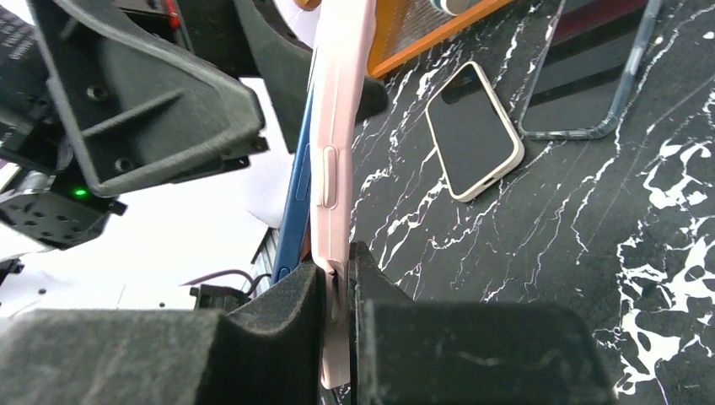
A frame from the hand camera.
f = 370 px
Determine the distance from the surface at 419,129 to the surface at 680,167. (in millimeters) 270 millimeters
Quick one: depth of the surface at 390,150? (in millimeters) 480 millimeters
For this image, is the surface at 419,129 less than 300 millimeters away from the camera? no
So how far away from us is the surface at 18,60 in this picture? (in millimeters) 186 millimeters
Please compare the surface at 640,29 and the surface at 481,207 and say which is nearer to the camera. the surface at 640,29
